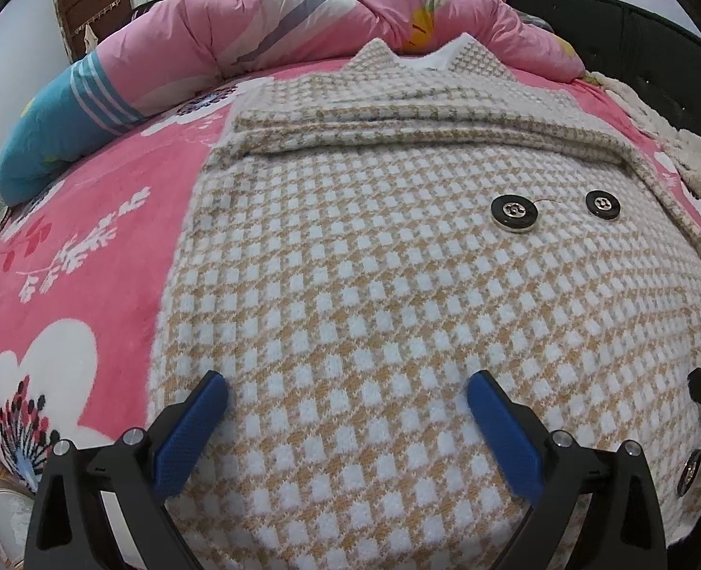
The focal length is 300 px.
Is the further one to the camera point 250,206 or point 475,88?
point 475,88

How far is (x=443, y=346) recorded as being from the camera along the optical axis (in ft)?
0.330

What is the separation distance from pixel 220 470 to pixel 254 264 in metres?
0.089

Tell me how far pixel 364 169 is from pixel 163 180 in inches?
6.91

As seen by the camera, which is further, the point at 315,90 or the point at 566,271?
the point at 315,90

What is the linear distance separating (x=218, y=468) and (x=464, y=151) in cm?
22.0

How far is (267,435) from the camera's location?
8.7 cm

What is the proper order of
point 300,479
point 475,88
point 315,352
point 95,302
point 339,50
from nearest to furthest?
point 300,479 → point 315,352 → point 95,302 → point 475,88 → point 339,50

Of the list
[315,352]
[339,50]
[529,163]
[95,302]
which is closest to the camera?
[315,352]

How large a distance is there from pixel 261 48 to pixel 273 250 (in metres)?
0.581

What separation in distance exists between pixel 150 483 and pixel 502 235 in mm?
165

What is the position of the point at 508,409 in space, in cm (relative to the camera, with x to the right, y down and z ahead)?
(4.7, 3.6, 7.3)

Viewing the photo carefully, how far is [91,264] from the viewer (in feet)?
0.509

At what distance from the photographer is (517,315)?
0.337 feet

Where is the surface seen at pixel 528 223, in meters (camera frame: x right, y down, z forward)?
(0.091, -0.031, 0.129)

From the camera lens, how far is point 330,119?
18.2 centimetres

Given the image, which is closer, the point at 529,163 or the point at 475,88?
the point at 529,163

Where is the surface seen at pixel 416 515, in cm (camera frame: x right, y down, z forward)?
(2.1, 6.9, 6.8)

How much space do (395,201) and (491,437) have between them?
119 mm

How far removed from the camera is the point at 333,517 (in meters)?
0.070

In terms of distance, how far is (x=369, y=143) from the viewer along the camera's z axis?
18.8 centimetres

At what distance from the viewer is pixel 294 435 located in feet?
0.284

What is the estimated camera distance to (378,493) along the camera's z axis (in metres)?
0.074
